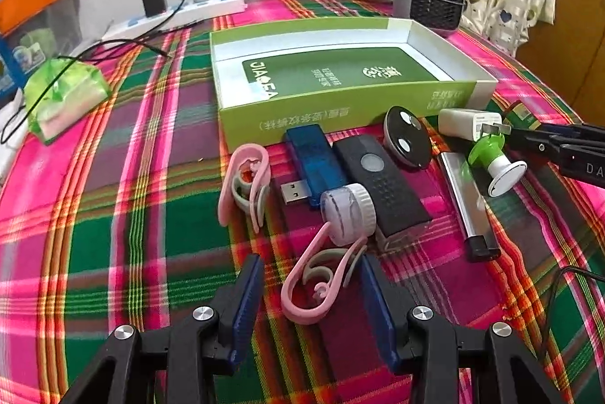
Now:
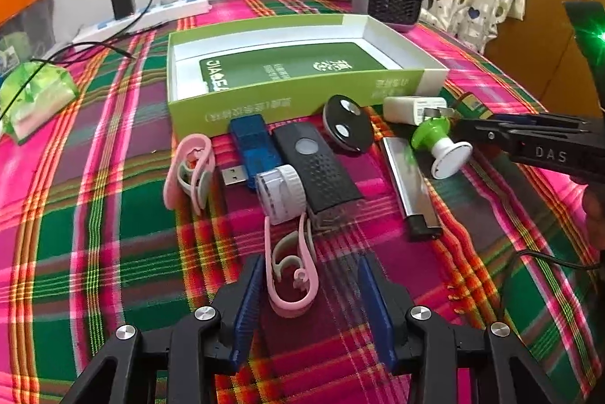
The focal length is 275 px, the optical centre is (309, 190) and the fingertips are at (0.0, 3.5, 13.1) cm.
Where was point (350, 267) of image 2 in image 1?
[414, 289]
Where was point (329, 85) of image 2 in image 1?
[387, 95]
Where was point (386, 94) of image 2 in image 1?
[440, 106]
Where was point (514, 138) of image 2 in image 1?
[565, 152]
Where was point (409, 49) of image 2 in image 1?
[457, 58]
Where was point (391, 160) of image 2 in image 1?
[450, 177]
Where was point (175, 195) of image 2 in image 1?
[229, 210]
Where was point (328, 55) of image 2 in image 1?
[376, 60]
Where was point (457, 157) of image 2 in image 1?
[513, 176]
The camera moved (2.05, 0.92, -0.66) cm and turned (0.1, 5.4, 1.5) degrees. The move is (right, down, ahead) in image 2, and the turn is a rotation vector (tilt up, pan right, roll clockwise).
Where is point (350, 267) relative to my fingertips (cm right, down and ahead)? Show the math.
Same point in image 1: (414, 289)
Lens distortion: too large to triangulate
Depth ≈ 13.1 cm
Right of the camera = (x − centre x) × depth / focal length = (350 − 309) × 13.1 / 275 = 2.0 cm
Down from the camera = (y − centre y) × depth / focal length = (267 − 190) × 13.1 / 275 = 3.7 cm
From the fingertips = (right, down, depth) − fingertips = (2.0, 3.7, 13.1) − (0.0, 3.5, 13.1) = (2.0, 0.2, 0.0) cm
Would closing now pinch that exact spot? maybe
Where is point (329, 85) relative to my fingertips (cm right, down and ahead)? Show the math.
Same point in image 1: (387, 95)
Lens distortion: too large to triangulate
Depth ≈ 18.3 cm
Right of the camera ≈ 1.4 cm
Down from the camera ≈ -7.3 cm
From the fingertips = (right, down, depth) − fingertips = (1.4, -7.3, 18.3) − (0.0, 3.5, 13.1) = (1.4, -10.8, 5.2) cm
Would closing now pinch that exact spot? no
